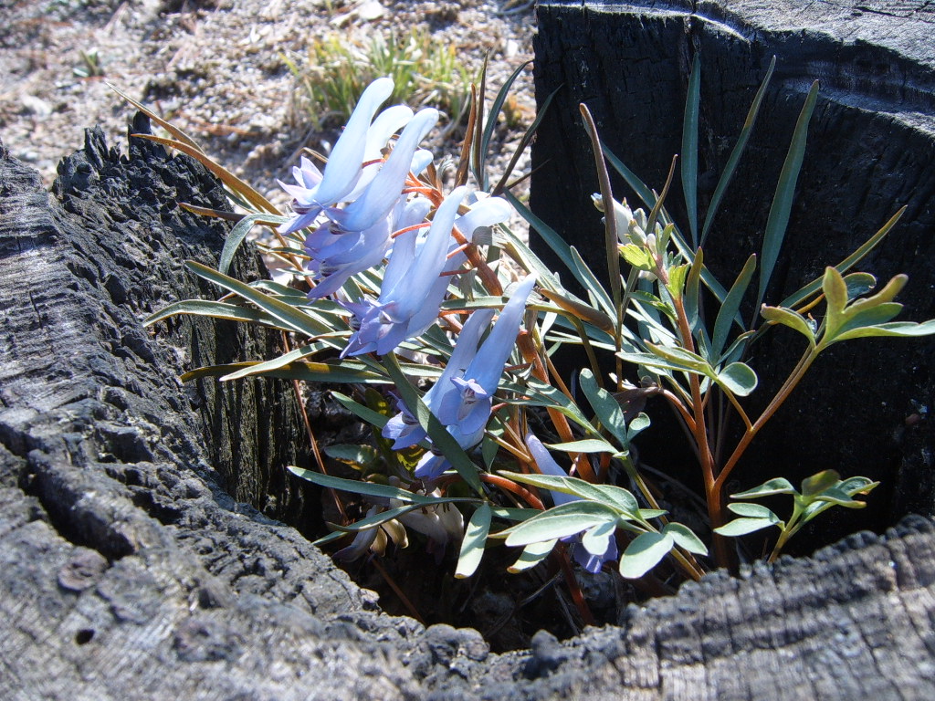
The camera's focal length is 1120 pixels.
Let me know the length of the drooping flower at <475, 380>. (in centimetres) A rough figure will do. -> 3
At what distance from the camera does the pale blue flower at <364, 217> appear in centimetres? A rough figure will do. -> 14
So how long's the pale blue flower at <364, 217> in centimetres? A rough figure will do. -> 3
